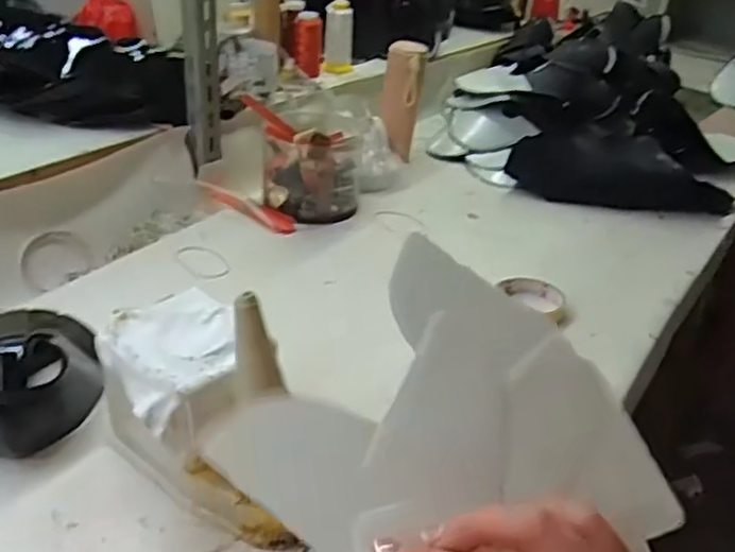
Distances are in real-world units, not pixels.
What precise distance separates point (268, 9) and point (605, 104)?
2.139ft

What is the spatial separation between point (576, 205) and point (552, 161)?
0.086 metres

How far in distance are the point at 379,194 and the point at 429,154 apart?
0.210m

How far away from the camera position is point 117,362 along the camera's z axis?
0.547m

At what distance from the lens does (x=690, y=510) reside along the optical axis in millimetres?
1631

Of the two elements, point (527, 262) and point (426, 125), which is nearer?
point (527, 262)

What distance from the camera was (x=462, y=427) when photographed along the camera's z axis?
316mm

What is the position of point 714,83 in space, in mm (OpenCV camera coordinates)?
(780, -434, 1580)

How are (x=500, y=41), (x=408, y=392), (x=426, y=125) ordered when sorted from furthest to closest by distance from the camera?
(x=500, y=41) → (x=426, y=125) → (x=408, y=392)

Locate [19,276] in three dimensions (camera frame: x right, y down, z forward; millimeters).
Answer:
(-424, 1, 856)

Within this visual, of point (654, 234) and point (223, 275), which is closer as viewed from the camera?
point (223, 275)

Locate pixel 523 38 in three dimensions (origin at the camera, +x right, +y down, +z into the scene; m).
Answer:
(0.359, -0.548, 1.621)

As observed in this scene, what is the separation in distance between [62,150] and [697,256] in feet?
2.906

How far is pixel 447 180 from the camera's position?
3.839 feet

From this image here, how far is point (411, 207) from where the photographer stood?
3.643ft

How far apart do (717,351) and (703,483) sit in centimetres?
31.1

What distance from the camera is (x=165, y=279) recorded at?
859mm

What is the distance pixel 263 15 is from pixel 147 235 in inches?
17.47

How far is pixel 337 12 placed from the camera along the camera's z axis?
4.189ft

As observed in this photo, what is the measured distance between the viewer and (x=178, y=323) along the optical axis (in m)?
0.583

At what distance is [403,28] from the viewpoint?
147.1cm

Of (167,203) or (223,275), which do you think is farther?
(167,203)

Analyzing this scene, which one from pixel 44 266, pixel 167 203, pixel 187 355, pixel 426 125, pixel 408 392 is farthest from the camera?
pixel 426 125
